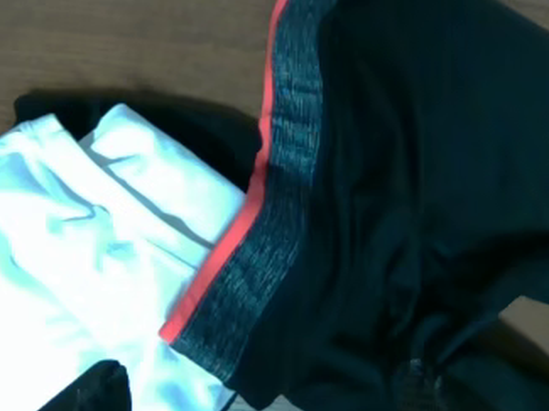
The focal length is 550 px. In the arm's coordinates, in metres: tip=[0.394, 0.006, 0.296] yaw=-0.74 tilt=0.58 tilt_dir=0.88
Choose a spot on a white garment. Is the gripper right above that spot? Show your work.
White garment: pixel (38, 284)
Where the gripper would land: (277, 298)
Offset right in the image ≈ -0.143 m
Offset up in the image ≈ 0.006 m
Image right, in the arm's axes = (cos(yaw), sin(yaw)) = (cos(-0.74), sin(-0.74)) = (0.738, -0.674)
Image up, in the arm's axes = (-sin(yaw), cos(yaw)) = (0.674, 0.738)
Move = offset right × image right + offset up × image up = -0.143 × (0.738, -0.674) + 0.006 × (0.674, 0.738) = (-0.101, 0.101) m
New position = tip + move = (0.394, 0.006) + (-0.101, 0.101) = (0.293, 0.107) m
Distance to move = √((-0.101)² + 0.101²) = 0.143 m
Lined up (within 0.02 m)? 0.143 ≥ 0.02, so no
